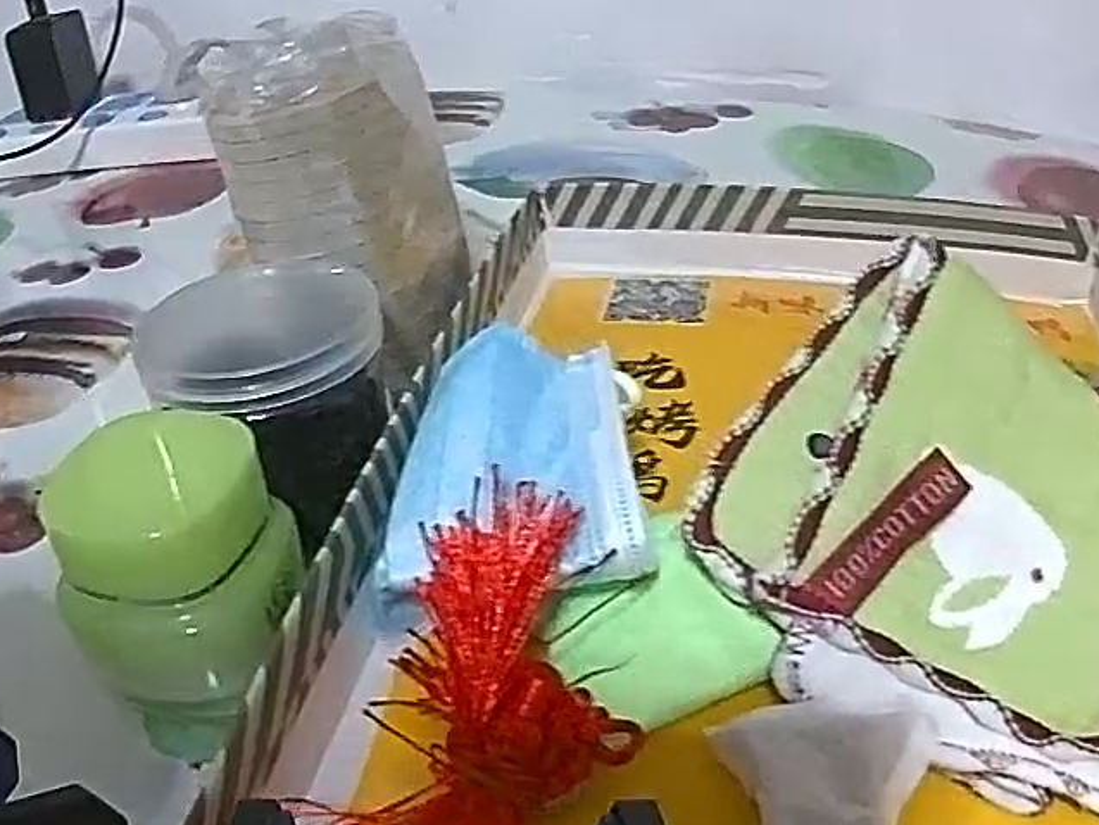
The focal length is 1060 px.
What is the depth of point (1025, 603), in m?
0.206
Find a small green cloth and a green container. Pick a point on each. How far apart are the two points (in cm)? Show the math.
Small green cloth: at (658, 648), depth: about 23.1 cm
Green container: at (168, 532), depth: about 21.9 cm
Gap in the image plane: about 10.8 cm
Depth gap = 23.1 - 21.9 = 1.2 cm
Straight-line distance = sqrt(gap in the image plane^2 + depth gap^2) = sqrt(10.8^2 + 1.2^2) = 10.9 cm
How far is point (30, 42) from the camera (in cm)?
57.4
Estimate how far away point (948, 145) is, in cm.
48.9
